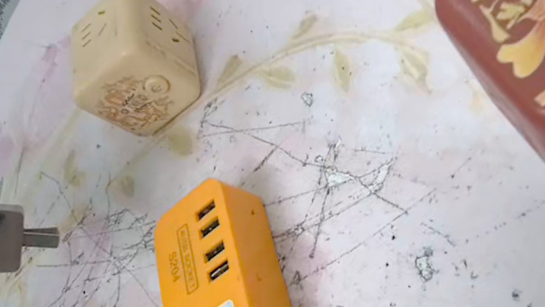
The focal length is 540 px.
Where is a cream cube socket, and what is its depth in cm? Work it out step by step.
Location: (132, 43)
Endpoints: (86, 111), (178, 19)
Size in the image = sqrt((178 - 86)**2 + (111 - 19)**2) = 130 px
True size ~ 7.7 cm
Distance from the camera = focal length * true size / size in the image = 540 * 7.7 / 130 = 32.0 cm
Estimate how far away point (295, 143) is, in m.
0.282
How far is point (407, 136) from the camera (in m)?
0.246
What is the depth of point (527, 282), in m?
0.198
